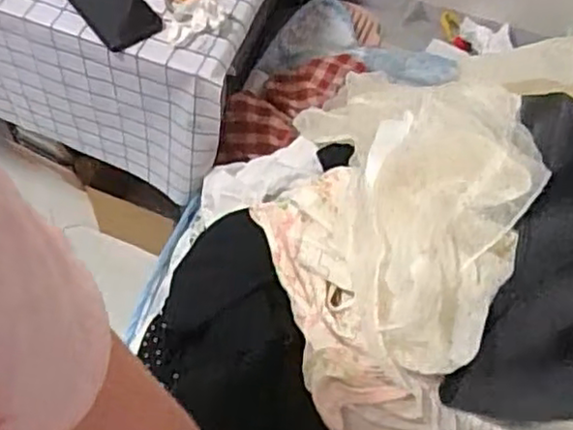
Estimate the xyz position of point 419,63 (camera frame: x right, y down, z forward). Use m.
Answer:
(0.204, -0.236, 1.099)

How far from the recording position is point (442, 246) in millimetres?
586

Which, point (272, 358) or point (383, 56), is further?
point (383, 56)

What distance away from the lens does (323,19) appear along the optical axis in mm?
1100

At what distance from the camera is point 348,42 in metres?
1.133

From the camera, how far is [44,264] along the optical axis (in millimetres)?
277

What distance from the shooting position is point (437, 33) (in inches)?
46.99

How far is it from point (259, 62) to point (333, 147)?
0.884 ft

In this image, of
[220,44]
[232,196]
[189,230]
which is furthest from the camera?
[189,230]

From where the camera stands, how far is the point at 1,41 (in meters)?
0.864

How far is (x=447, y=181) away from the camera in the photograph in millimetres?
631

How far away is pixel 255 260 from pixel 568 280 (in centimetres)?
30.1

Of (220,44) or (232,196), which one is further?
(232,196)

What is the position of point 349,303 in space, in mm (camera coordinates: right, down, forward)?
(56, 81, 640)

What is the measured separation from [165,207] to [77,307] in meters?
0.934

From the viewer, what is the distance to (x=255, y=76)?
3.569ft

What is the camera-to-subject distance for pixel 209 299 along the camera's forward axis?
2.422 feet

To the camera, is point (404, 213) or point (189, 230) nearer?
point (404, 213)

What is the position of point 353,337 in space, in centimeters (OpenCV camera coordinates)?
(5.7, 10.6, 61.2)

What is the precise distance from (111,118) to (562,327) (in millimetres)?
613

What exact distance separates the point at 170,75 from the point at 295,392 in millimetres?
390

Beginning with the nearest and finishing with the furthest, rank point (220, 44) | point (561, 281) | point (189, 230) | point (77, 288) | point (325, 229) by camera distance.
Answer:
point (77, 288), point (561, 281), point (325, 229), point (220, 44), point (189, 230)

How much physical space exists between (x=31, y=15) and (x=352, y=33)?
20.59 inches
